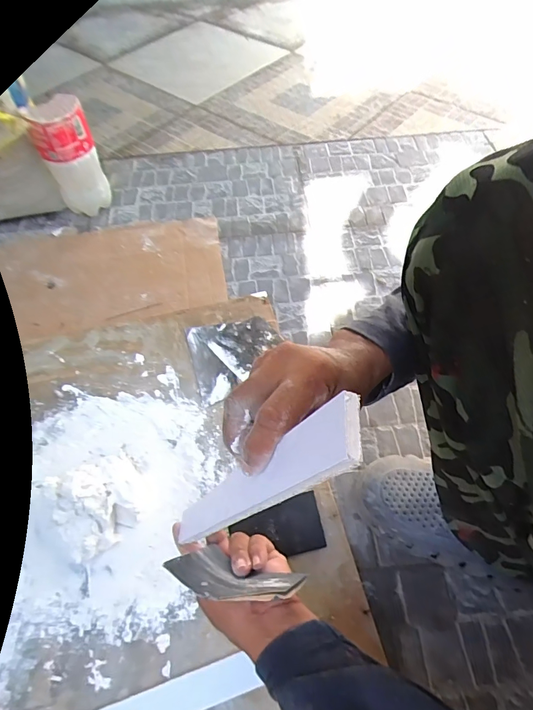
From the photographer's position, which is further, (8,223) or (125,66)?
(125,66)

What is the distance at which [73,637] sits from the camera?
46.7cm

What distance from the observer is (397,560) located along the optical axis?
50.9cm

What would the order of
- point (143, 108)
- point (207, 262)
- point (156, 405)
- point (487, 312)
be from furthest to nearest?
point (143, 108), point (207, 262), point (156, 405), point (487, 312)

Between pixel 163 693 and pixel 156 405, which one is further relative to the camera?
pixel 156 405

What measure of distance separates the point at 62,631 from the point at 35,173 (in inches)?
30.03

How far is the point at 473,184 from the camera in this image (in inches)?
8.43

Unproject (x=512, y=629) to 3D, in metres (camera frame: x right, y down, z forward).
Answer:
(0.279, 0.312, 0.466)

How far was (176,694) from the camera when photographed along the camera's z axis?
16.96 inches

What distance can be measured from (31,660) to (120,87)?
1.279m

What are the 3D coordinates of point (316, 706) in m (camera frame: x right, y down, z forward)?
(0.034, 0.243, 0.284)

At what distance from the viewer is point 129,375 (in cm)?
64.5

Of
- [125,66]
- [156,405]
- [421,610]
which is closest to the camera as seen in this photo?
[421,610]

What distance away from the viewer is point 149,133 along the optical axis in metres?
1.025

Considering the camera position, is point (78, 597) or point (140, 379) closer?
point (78, 597)

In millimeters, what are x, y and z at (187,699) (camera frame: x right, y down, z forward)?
(-82, 358, 427)

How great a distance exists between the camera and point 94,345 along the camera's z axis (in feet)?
2.204

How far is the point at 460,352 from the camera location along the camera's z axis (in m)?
0.245

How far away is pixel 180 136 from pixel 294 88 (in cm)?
38.7

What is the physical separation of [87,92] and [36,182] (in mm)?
502

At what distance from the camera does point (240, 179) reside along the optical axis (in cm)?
93.1

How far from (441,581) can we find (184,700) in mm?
314

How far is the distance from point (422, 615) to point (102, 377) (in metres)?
0.539
